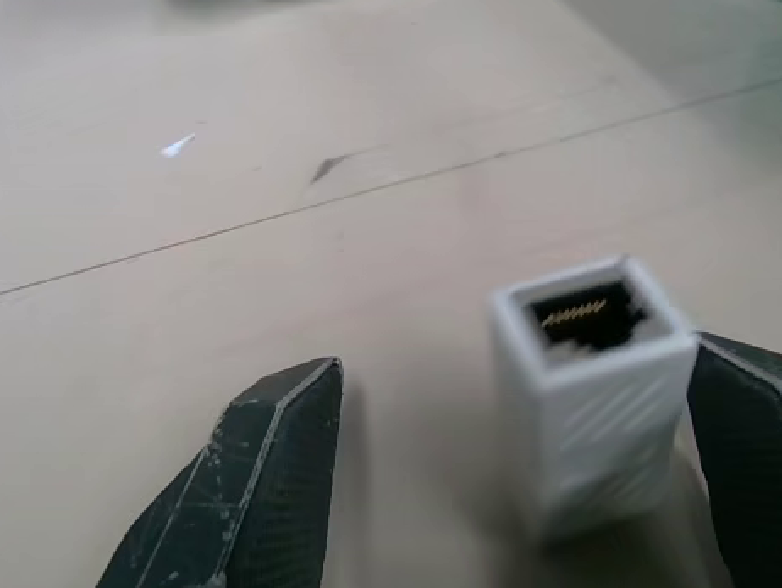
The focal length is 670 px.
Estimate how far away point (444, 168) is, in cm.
16.2
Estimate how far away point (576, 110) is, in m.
0.175
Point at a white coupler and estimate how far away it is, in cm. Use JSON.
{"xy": [591, 390], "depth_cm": 7.5}
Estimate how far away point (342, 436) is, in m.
0.107
